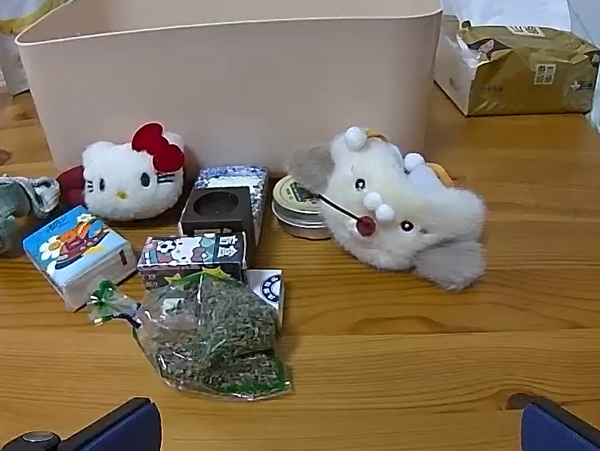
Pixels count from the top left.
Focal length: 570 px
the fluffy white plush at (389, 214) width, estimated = 0.067 meters
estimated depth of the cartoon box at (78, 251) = 0.287 meters
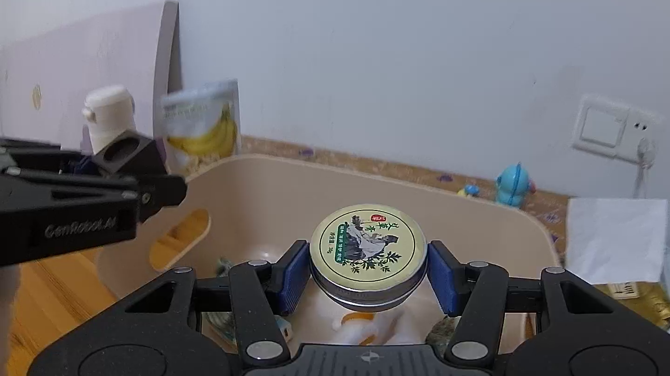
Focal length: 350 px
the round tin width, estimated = 0.044 meters
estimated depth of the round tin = 0.130 meters
